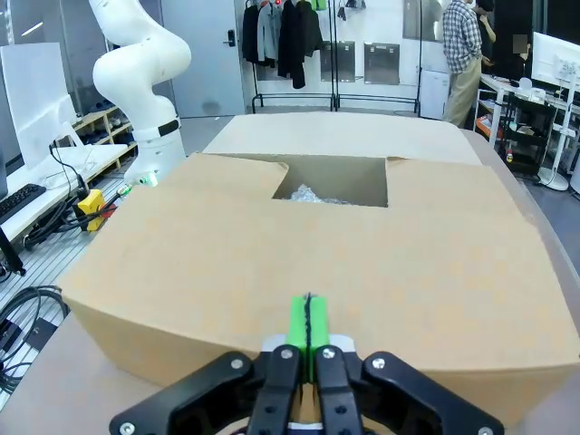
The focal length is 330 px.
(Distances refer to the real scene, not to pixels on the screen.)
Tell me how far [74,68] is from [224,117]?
1.884 meters

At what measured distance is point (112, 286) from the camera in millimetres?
191

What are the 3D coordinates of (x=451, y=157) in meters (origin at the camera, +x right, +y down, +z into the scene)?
(0.184, -0.077, 0.334)

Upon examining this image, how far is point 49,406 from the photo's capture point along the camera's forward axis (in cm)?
20.8

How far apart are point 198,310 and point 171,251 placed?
0.057m

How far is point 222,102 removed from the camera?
3.705m

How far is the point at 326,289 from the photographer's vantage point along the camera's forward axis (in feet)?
0.598

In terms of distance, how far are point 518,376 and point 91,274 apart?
0.915 ft

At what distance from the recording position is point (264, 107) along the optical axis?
399.2cm

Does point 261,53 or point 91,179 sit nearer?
point 91,179

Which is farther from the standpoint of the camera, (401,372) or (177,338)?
(177,338)

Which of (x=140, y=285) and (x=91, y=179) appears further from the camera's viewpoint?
(x=91, y=179)

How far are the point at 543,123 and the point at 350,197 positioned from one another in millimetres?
2678

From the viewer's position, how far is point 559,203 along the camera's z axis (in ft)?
6.313

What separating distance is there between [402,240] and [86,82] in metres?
3.580

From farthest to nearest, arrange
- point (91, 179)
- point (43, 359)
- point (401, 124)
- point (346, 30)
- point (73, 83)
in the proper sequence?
point (346, 30) > point (73, 83) > point (91, 179) > point (401, 124) > point (43, 359)

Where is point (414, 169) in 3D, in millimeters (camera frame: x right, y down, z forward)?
(126, -56, 311)

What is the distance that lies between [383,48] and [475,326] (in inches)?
154.44

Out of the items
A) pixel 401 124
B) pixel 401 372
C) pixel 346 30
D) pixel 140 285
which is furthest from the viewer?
pixel 346 30

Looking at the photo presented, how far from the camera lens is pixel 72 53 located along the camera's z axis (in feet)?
7.565

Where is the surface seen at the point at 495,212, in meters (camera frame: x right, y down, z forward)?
(0.180, -0.011, 0.246)

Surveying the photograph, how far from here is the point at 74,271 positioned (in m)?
0.202

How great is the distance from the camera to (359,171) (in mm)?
357
